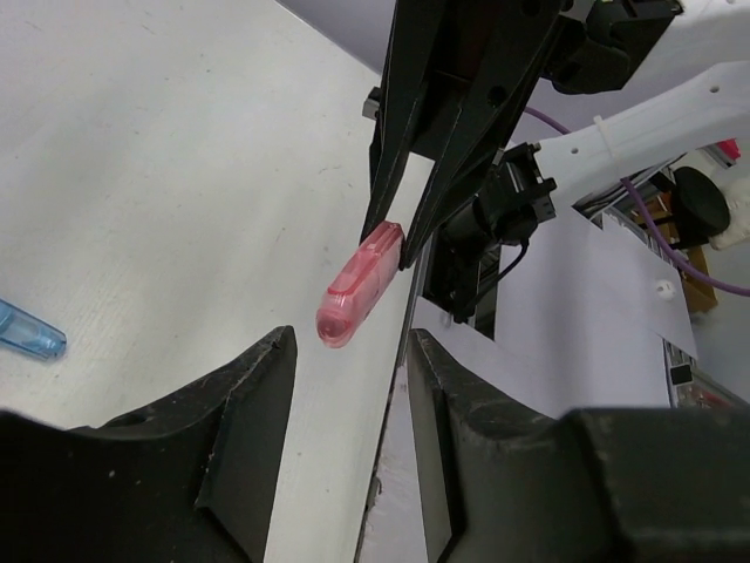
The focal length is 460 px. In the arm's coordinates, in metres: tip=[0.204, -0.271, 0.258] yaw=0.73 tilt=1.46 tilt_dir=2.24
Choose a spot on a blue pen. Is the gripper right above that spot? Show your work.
Blue pen: at (25, 333)
Spot straight below the gripper: (349, 337)
Error right in the image ≈ -0.123 m
Error up in the image ≈ 0.065 m
Image right, in the arm's axes = (cos(yaw), sin(yaw)) = (cos(0.73), sin(0.73)) = (0.745, 0.667)
Image up, in the arm's axes = (-sin(yaw), cos(yaw)) = (-0.667, 0.745)
Move = error right × image right + error up × image up = -0.123 × (0.745, 0.667) + 0.065 × (-0.667, 0.745) = (-0.135, -0.034) m
Target = tip + move = (0.204, -0.271) + (-0.135, -0.034) = (0.069, -0.305) m
Distance to move = √((-0.135)² + (-0.034)²) = 0.139 m
Lined up (within 0.02 m)? 0.139 ≥ 0.02, so no
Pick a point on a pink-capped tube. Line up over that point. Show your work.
Pink-capped tube: at (349, 298)
Spot straight below the gripper: (349, 337)
Error right in the image ≈ -0.004 m
Error up in the image ≈ 0.010 m
Image right, in the arm's axes = (cos(yaw), sin(yaw)) = (cos(0.73), sin(0.73)) = (0.745, 0.667)
Image up, in the arm's axes = (-sin(yaw), cos(yaw)) = (-0.667, 0.745)
Move = error right × image right + error up × image up = -0.004 × (0.745, 0.667) + 0.010 × (-0.667, 0.745) = (-0.010, 0.005) m
Target = tip + move = (0.204, -0.271) + (-0.010, 0.005) = (0.194, -0.266) m
Distance to move = √((-0.010)² + 0.005²) = 0.011 m
Lined up before the move (within 0.02 m)? 0.011 < 0.02, so yes
